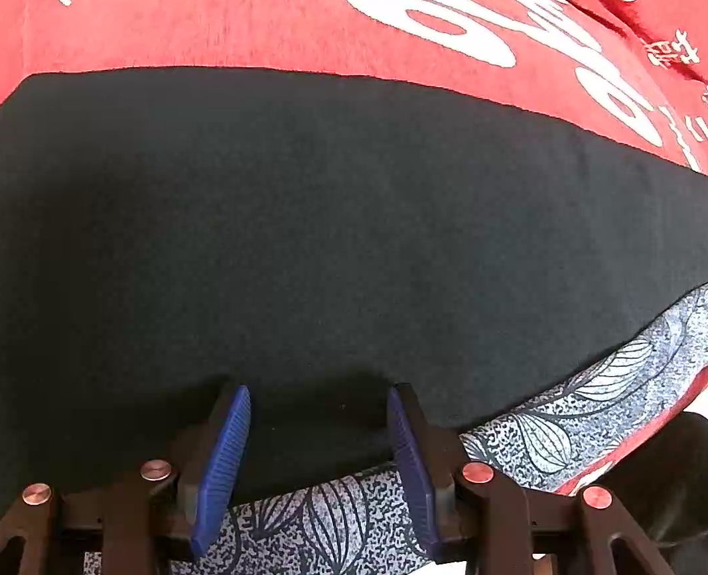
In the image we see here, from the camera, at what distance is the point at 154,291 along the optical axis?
11.2 centimetres

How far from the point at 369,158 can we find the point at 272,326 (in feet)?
0.251

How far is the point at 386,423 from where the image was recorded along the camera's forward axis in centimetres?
12.2

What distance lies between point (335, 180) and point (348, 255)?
29mm

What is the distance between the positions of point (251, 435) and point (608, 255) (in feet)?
0.646

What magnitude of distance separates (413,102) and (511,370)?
0.125 metres

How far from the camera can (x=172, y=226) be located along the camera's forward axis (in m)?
0.121

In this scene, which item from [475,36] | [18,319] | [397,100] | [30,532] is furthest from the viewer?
[475,36]

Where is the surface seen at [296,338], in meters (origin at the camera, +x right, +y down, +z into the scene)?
(-0.017, 0.015, 0.122)

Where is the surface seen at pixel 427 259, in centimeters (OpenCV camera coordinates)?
(2.7, -1.0, 14.8)

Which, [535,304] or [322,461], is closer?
[322,461]

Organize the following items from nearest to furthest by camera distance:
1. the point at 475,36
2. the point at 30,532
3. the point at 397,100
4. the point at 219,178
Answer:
the point at 30,532 < the point at 219,178 < the point at 397,100 < the point at 475,36

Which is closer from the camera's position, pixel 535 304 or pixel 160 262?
pixel 160 262

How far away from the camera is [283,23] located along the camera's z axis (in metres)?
0.183

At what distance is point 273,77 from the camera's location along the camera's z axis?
6.26 inches

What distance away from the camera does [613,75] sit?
1.049ft

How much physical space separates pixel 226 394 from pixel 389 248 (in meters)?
0.075

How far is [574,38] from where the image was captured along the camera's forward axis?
32.2 centimetres

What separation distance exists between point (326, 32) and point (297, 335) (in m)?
0.163

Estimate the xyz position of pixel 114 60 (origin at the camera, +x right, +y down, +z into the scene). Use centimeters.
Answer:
(-11.2, -11.0, 15.0)

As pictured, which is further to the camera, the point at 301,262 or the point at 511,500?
the point at 301,262

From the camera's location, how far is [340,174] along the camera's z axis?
0.147 meters

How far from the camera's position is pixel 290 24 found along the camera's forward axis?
0.184m
